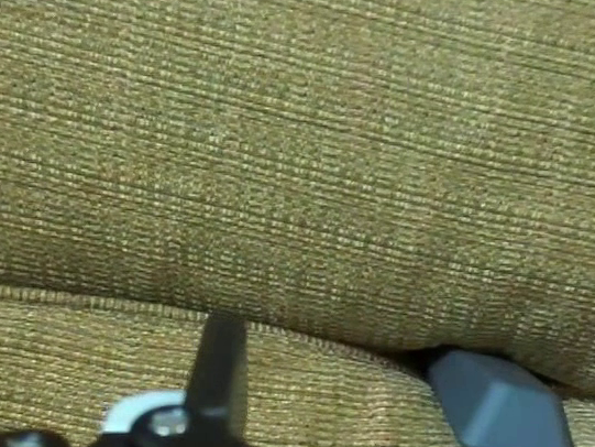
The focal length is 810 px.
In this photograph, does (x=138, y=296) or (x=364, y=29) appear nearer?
(x=364, y=29)

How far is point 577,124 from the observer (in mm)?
328

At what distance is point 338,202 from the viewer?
0.329 meters

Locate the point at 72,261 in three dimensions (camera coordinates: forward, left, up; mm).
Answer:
(342, 95, -16)

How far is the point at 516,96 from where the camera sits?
1.067 feet

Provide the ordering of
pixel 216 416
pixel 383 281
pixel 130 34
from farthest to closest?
pixel 383 281 > pixel 130 34 > pixel 216 416

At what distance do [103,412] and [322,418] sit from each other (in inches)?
3.48

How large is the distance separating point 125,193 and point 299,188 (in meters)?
0.070

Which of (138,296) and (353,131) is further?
(138,296)

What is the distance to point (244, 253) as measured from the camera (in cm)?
33.8

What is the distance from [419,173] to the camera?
32.7cm

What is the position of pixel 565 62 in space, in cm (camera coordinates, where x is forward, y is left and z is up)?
(32.6, -10.8, 6.5)

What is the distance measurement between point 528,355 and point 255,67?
175 mm

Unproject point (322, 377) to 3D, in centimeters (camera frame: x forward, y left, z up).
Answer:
(34.0, -1.1, -6.5)

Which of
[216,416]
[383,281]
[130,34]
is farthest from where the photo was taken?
[383,281]

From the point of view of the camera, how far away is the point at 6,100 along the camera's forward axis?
31.9cm

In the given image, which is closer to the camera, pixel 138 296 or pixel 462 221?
pixel 462 221

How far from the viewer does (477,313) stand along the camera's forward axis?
34.5 cm

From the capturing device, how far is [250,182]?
1.076 ft

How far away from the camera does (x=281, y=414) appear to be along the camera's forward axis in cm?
32.9

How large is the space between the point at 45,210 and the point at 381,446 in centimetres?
16.9

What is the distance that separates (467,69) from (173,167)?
124 millimetres

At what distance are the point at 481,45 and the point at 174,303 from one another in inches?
6.62
